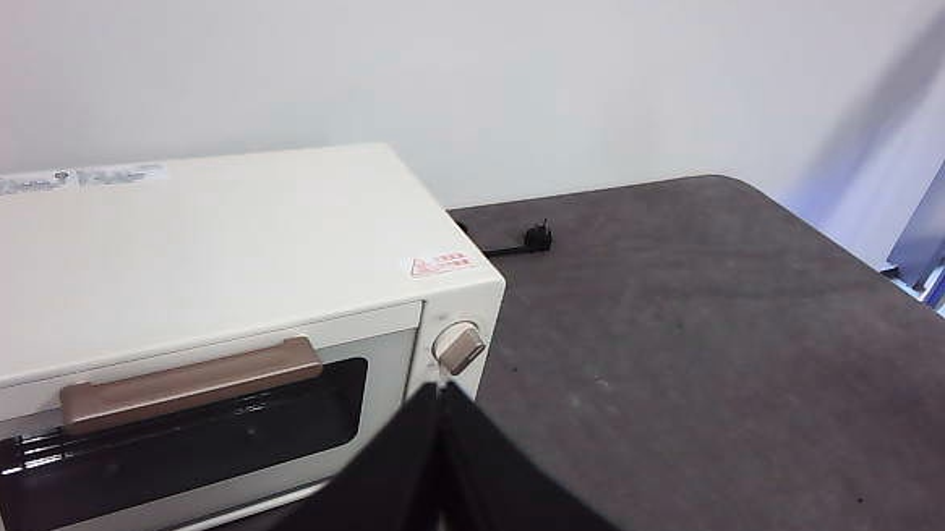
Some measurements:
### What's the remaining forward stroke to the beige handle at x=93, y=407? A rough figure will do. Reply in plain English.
The beige handle at x=93, y=407 is 220 mm ahead.

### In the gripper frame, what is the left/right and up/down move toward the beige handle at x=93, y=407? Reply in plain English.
The gripper should go 176 mm left and 131 mm down.

